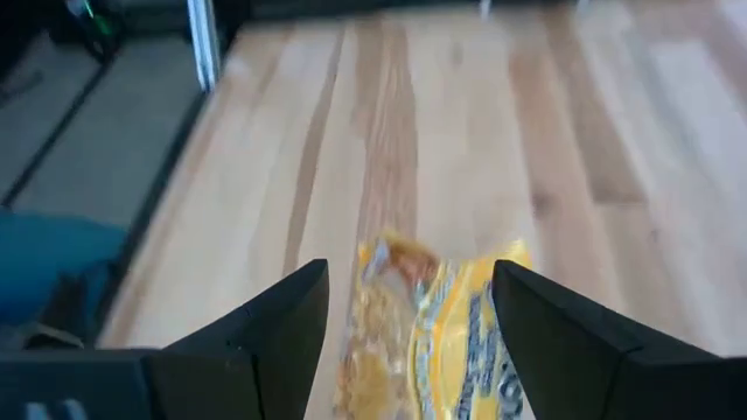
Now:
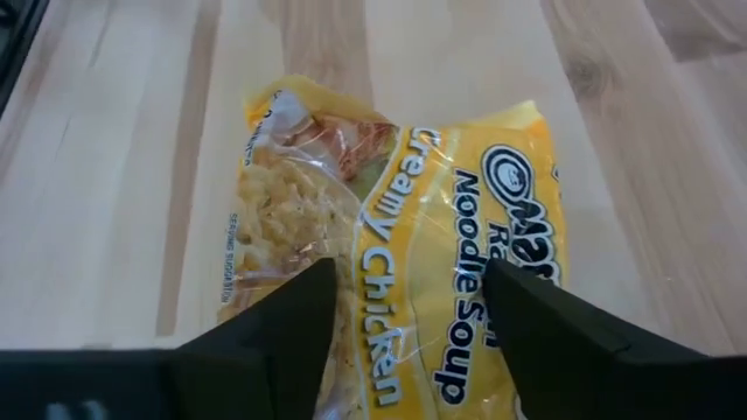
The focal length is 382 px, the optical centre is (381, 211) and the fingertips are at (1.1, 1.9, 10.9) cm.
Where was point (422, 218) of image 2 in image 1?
[446, 338]
